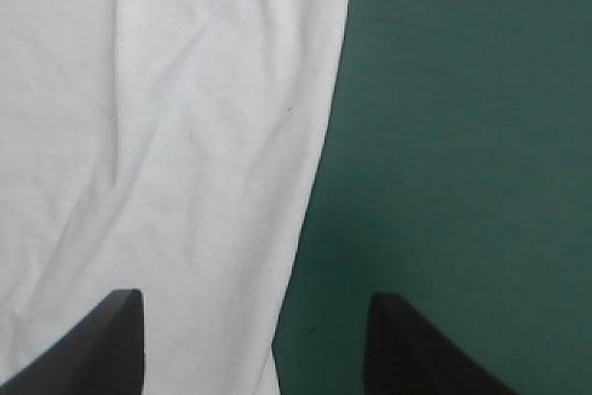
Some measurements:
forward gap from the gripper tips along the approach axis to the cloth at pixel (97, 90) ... 20.4 centimetres
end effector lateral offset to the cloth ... left: 8.0 centimetres
